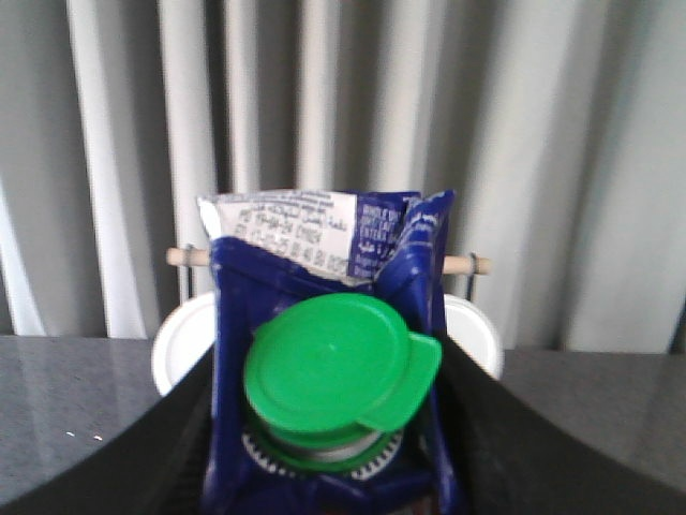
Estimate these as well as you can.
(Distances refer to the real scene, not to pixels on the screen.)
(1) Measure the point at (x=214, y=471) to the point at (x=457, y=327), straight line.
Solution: 304 mm.
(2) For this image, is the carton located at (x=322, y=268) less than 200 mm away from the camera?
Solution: Yes.
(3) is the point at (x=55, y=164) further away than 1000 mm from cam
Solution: No.
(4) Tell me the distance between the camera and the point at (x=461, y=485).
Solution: 90 mm.
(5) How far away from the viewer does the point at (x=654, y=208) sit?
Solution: 548 mm.
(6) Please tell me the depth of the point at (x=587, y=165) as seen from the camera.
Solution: 539 mm.
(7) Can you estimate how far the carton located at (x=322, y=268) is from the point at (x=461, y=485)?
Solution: 47 mm.
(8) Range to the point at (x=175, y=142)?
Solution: 515 mm.
